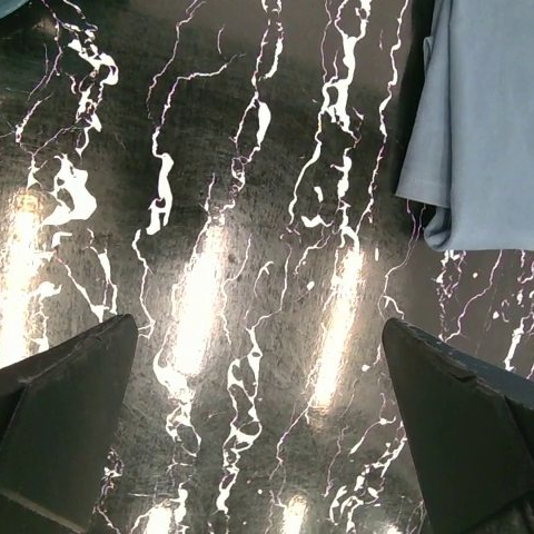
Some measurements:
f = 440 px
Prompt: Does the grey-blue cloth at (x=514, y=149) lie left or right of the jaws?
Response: right

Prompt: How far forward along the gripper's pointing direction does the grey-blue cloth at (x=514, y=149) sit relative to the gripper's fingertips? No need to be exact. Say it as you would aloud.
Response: nineteen centimetres

